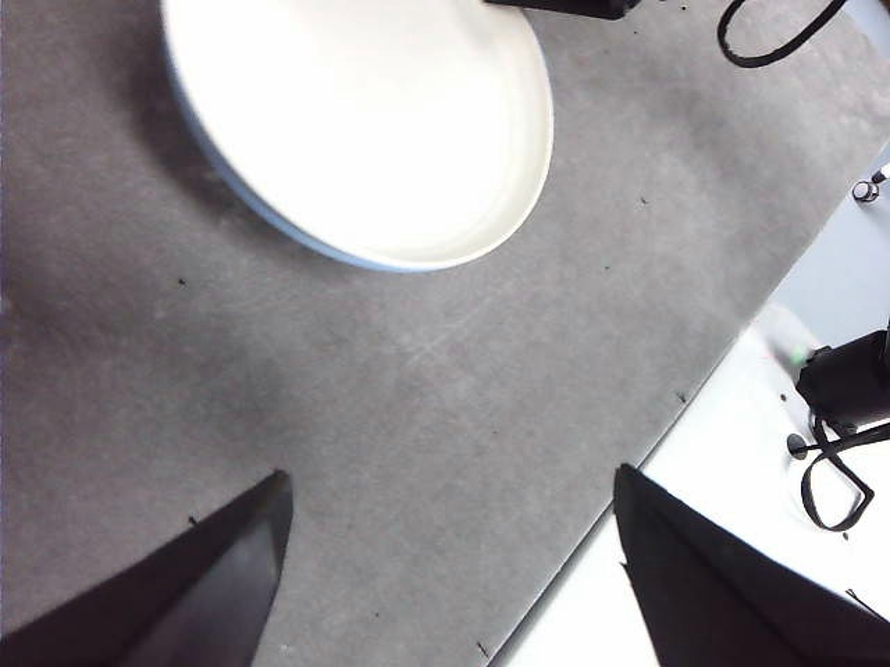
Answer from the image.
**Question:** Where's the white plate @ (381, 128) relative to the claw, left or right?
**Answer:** Left, that's it.

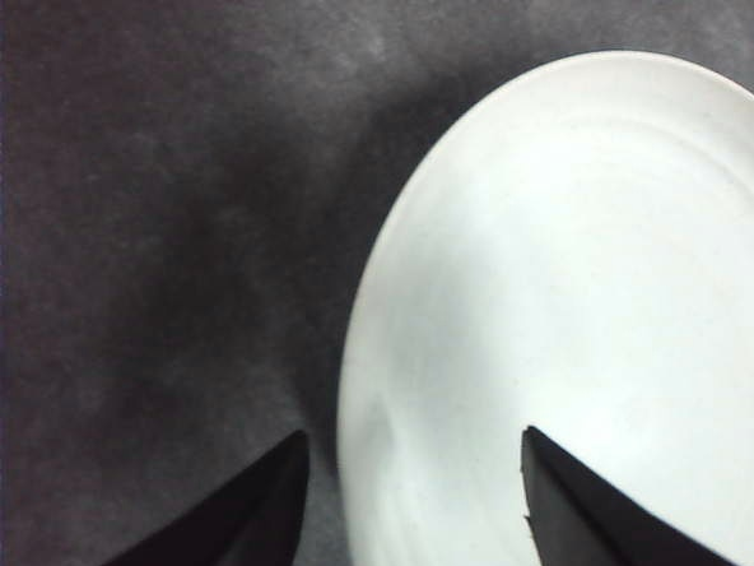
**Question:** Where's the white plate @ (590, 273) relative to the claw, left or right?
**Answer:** Right, that's it.

